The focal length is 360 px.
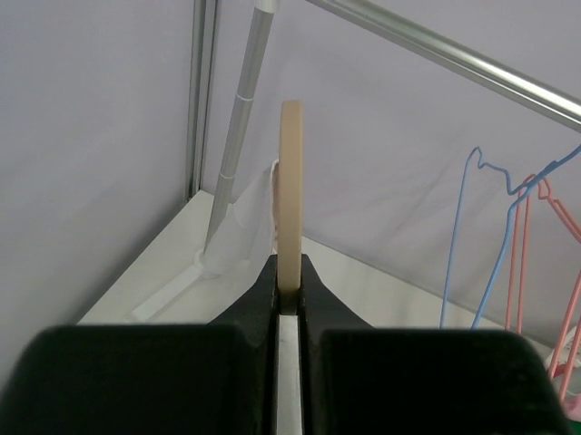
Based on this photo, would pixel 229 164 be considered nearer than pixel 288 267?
No

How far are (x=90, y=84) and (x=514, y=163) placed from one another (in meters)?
0.62

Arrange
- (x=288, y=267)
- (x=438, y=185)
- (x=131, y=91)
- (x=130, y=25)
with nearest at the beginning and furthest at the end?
(x=288, y=267) → (x=130, y=25) → (x=131, y=91) → (x=438, y=185)

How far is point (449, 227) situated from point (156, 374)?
2.380 feet

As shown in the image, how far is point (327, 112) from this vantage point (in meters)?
0.62

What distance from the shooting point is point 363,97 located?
0.58m

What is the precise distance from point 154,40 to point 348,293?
1.856 ft

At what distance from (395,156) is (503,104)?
0.585 ft

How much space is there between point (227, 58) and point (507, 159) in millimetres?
493

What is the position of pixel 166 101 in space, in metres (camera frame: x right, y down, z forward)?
(-0.212, -0.198, 0.588)

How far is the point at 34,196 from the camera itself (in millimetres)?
401

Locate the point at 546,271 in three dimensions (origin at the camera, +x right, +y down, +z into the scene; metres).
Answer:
(0.489, 0.099, 0.677)

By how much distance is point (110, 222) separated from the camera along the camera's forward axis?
1.894 feet

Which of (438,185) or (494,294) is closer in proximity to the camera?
(438,185)

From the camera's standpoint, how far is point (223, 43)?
59.0 cm

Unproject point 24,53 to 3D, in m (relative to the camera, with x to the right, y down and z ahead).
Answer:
(-0.245, -0.153, 0.321)

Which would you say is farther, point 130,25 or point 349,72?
point 349,72

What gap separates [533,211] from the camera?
60.8 centimetres

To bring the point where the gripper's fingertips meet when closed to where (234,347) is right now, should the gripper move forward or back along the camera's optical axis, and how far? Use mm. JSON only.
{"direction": "back", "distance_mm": 111}

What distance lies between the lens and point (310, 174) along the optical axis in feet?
2.34

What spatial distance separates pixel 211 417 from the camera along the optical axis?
0.102ft

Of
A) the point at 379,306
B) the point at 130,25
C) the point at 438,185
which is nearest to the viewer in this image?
the point at 130,25

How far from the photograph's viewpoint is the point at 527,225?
0.62 meters

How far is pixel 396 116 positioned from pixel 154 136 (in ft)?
1.33

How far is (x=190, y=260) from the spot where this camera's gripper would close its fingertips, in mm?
587

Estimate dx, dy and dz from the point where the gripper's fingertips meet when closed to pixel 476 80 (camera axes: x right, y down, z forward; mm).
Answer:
(149, -131, 135)

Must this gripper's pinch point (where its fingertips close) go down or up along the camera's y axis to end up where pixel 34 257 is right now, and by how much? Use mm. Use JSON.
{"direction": "down", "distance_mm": 30}
